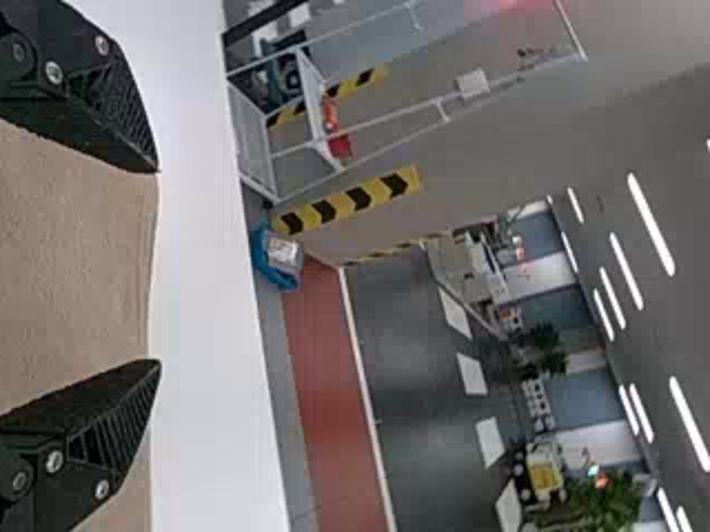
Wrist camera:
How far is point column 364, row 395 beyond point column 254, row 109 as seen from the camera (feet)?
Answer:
approximately 2.2 feet
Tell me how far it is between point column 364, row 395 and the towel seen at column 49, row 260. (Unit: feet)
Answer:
approximately 10.0 feet
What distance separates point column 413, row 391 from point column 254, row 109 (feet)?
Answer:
approximately 9.2 feet
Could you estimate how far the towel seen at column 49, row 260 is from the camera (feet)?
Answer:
approximately 1.1 feet
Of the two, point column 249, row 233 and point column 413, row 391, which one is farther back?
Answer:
point column 413, row 391
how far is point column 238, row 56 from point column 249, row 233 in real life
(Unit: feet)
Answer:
approximately 3.7 feet
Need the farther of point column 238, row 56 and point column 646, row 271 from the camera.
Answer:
point column 646, row 271
